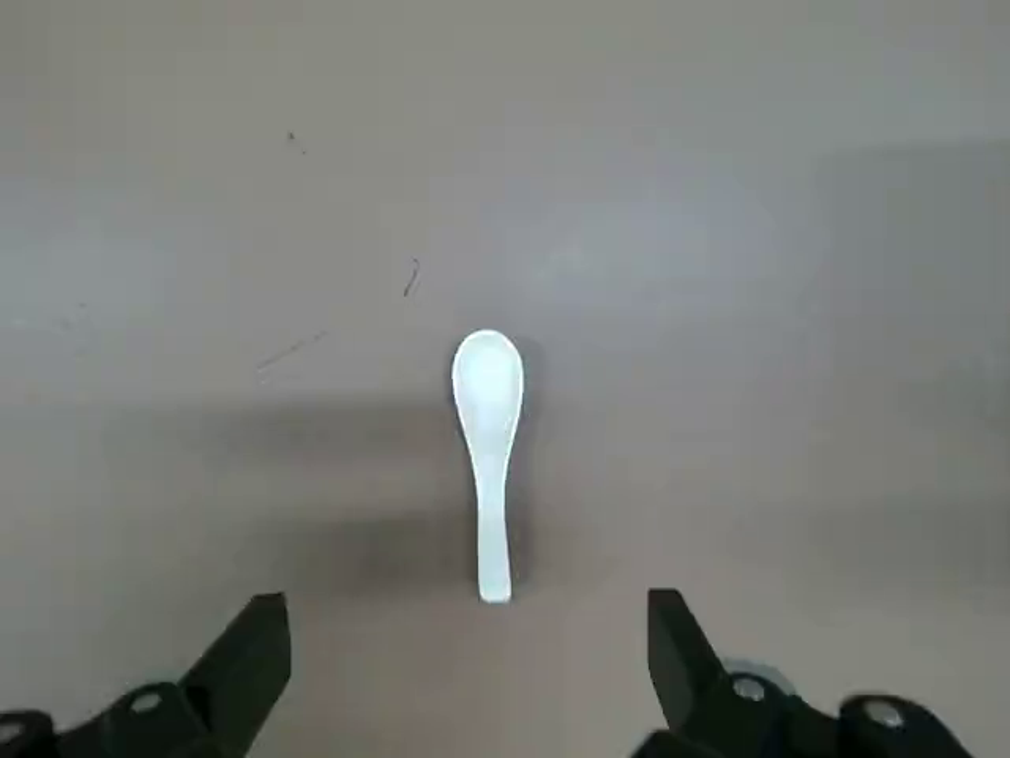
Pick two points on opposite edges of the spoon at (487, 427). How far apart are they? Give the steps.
Real size ≈ 14.7 cm
Endpoints: (487, 330), (487, 602)
Size in the image = 602 − 330 = 272 px
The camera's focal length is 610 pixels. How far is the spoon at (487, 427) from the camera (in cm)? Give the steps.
Depth = focal length × real size ÷ size in the image = 610 × 14.7 ÷ 272 = 33.0 cm
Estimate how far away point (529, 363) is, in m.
0.325
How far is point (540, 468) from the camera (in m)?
0.329
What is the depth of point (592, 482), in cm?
32.9
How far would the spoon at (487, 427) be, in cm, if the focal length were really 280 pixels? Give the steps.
Depth = focal length × real size ÷ size in the image = 280 × 14.7 ÷ 272 = 15.1 cm
